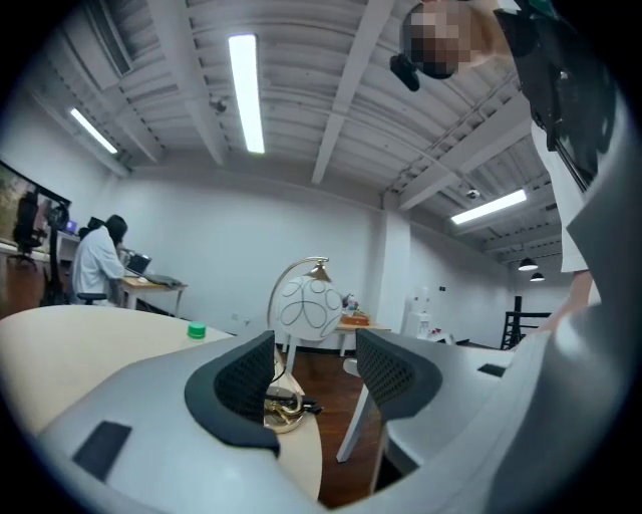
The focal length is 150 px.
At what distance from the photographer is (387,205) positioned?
2.58m

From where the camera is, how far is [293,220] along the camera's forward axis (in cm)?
237.6

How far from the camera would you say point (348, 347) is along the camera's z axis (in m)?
2.26

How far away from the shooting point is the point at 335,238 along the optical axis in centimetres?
248.9

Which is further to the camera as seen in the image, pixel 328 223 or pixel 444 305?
pixel 444 305

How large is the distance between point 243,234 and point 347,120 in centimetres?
213.4

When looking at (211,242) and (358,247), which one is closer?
(211,242)

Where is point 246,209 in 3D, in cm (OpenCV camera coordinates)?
(-114.6, -71.3, 223.9)

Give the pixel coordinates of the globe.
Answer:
[309,309]

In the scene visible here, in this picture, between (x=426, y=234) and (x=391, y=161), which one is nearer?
(x=391, y=161)

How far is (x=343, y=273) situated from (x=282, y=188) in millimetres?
1757

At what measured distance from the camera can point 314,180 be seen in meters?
2.35

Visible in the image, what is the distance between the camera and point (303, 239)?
7.780ft

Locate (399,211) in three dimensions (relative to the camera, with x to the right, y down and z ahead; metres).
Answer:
(1.542, -0.809, 2.619)

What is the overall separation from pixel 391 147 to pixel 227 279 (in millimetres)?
3048

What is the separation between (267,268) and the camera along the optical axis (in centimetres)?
220.0

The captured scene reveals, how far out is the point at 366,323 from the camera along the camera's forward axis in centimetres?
143.2

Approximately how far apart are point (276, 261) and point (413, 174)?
8.705ft
